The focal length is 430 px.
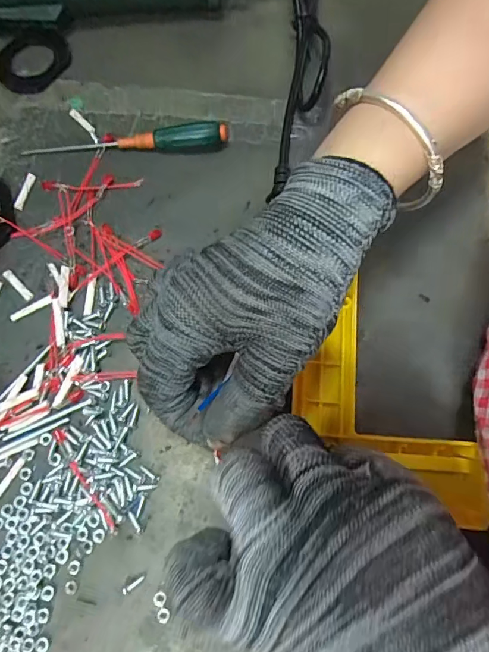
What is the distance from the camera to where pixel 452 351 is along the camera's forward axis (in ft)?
0.88

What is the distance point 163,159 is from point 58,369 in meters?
0.16

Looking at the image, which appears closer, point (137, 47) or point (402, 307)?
point (402, 307)

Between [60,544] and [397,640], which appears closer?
[397,640]

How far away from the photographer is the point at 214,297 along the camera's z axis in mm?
170

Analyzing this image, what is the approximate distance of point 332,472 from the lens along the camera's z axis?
0.15 m

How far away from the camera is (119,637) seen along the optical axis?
22.8 cm

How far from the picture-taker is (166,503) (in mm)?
246

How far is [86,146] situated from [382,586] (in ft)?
1.03

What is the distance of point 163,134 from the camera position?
30.1 cm

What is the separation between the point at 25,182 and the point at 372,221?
245mm

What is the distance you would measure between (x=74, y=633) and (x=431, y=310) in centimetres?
27.8

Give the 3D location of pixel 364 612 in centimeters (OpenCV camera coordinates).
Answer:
(3.6, 8.6, 12.9)

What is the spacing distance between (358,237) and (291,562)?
0.13 meters

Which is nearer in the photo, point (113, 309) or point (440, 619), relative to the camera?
point (440, 619)

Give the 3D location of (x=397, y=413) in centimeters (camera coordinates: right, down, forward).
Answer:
(9.5, 5.4, 26.7)

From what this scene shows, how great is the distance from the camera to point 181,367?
0.18m

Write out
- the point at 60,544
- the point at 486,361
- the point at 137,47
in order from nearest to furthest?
the point at 486,361
the point at 60,544
the point at 137,47

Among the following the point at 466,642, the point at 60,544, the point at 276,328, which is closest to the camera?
the point at 466,642

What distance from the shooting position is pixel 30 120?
31.9 cm

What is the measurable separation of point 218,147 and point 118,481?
0.23m

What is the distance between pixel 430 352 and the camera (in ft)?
0.89

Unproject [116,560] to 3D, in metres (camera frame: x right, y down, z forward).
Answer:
(-0.071, 0.131, 0.239)
